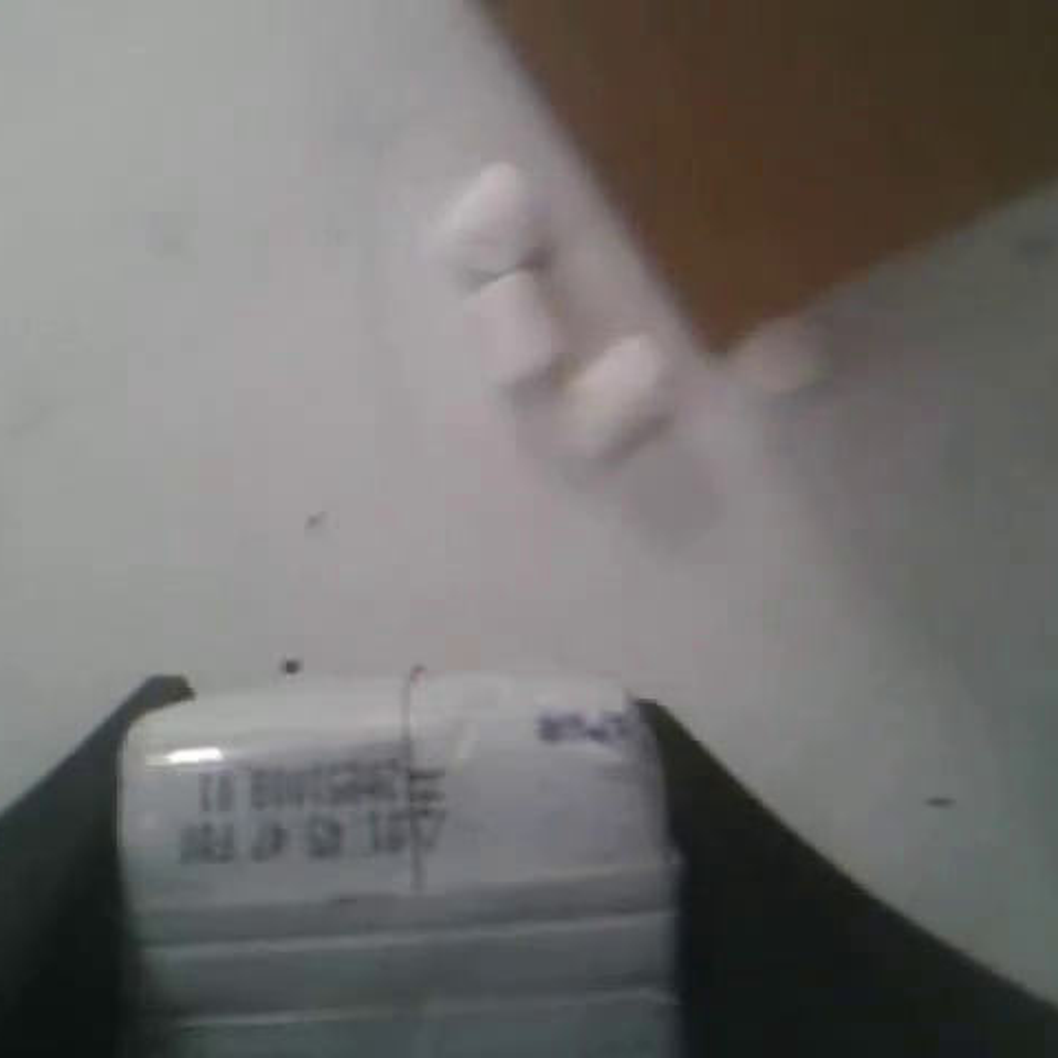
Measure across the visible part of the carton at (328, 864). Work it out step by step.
Actual size ≈ 4.1 cm
Edge pixels: (120, 864), (677, 864)
Apparent size = 677 − 120 = 557 px
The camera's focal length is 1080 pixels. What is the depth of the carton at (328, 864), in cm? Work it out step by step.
Depth = focal length × actual size / apparent size = 1080 × 4.1 / 557 = 7.9 cm
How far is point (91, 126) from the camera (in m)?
0.33
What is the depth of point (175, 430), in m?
0.33
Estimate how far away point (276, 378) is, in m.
0.33
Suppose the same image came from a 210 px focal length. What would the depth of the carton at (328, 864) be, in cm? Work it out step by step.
Depth = focal length × actual size / apparent size = 210 × 4.1 / 557 = 1.5 cm
